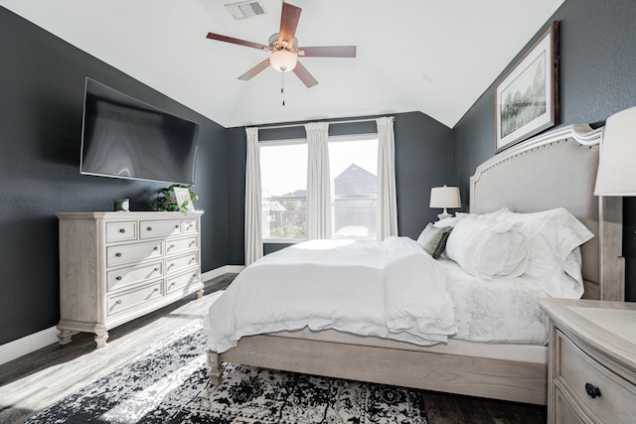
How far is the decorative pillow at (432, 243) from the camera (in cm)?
224.6
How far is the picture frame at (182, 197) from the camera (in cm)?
336.3
